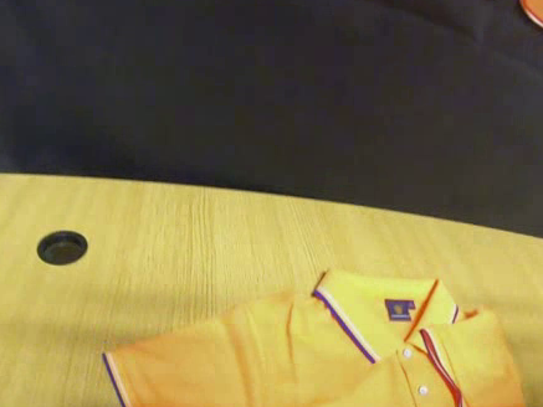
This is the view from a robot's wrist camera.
In this image, the depth of the orange polo shirt at x=355, y=391 is roughly 31.3 cm.
Weighing the wooden table at x=57, y=341 against the spot at x=408, y=143 for camera distance, the nearer is the wooden table at x=57, y=341.
The offset in depth of the spot at x=400, y=180 relative to the spot at x=35, y=277 is 24.9 cm.
The spot at x=119, y=259 is at a depth of 38.8 cm.
